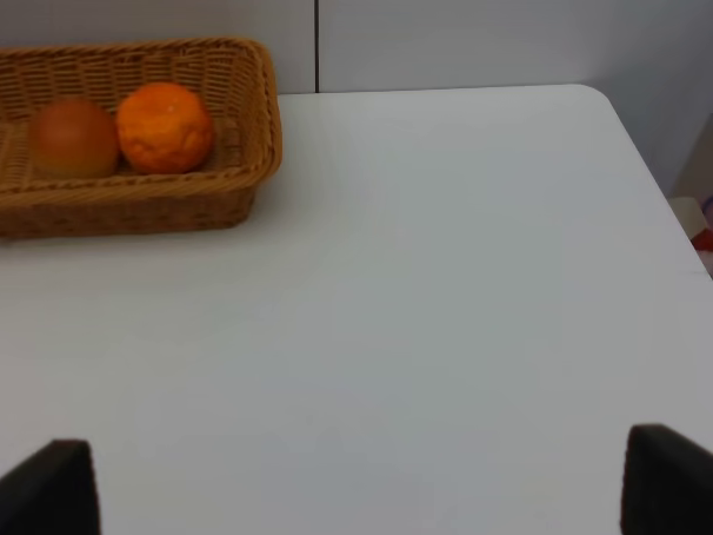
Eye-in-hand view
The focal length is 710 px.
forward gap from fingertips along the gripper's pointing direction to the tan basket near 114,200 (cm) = 35.9
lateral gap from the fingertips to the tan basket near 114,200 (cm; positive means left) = 15.0
